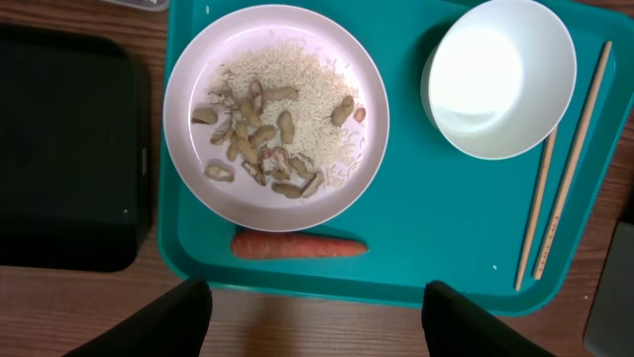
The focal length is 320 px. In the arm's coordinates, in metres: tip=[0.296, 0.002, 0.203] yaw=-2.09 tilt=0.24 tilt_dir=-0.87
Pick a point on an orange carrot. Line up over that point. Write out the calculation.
Orange carrot: at (256, 244)
Going straight down, the gripper lands at: (298, 165)
Error right in the image: about -0.039 m
Error up in the image: about -0.069 m
Image right, in the arm's axes = (cos(yaw), sin(yaw)) = (cos(-2.09), sin(-2.09)) = (-0.496, -0.868)
Image up, in the arm's axes = (-sin(yaw), cos(yaw)) = (0.868, -0.496)
Move = error right * image right + error up * image up = -0.039 * (-0.496, -0.868) + (-0.069) * (0.868, -0.496) = (-0.041, 0.068) m
Goal = tip + move = (0.296, 0.002) + (-0.041, 0.068) = (0.255, 0.070) m
Distance to move = sqrt((-0.041)^2 + 0.068^2) = 0.079 m
Lined up before the move (within 0.02 m)? 0.079 >= 0.02, so no
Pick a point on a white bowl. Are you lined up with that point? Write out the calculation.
White bowl: at (498, 78)
Going straight down, the gripper lands at: (298, 165)
Error right in the image: about 0.179 m
Error up in the image: about 0.077 m
Image right, in the arm's axes = (cos(yaw), sin(yaw)) = (cos(-2.09), sin(-2.09)) = (-0.496, -0.868)
Image up, in the arm's axes = (-sin(yaw), cos(yaw)) = (0.868, -0.496)
Move = error right * image right + error up * image up = 0.179 * (-0.496, -0.868) + 0.077 * (0.868, -0.496) = (-0.022, -0.194) m
Goal = tip + move = (0.296, 0.002) + (-0.022, -0.194) = (0.274, -0.192) m
Distance to move = sqrt((-0.022)^2 + (-0.194)^2) = 0.195 m
Lined up (within 0.02 m)? 0.195 >= 0.02, so no
